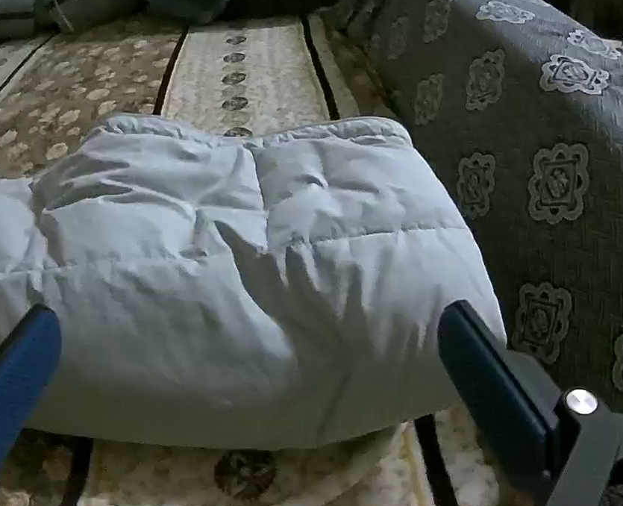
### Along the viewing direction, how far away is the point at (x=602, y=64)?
~364 millimeters

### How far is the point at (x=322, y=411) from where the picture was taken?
~283 millimeters

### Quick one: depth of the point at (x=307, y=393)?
~272 millimeters

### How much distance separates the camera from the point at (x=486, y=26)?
~442 millimeters

